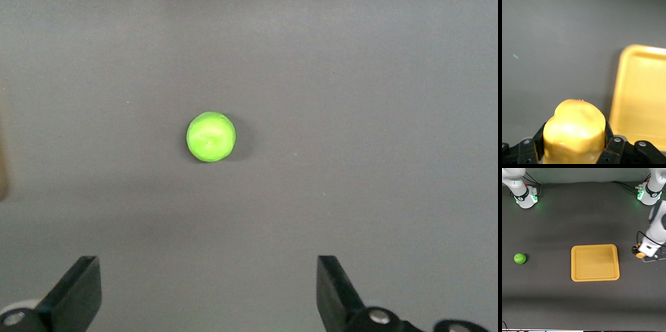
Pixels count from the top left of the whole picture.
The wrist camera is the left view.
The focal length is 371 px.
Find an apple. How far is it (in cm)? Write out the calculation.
Pixel: (211, 138)
Opposite edges: (210, 111), (210, 162)
Apparent size = 162 - 111 = 51 px
Real size ≈ 7.8 cm
Distance = focal length * real size / apparent size = 371 * 7.8 / 51 = 56.7 cm
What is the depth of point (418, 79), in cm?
60.2
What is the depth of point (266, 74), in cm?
60.2
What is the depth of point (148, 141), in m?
0.626
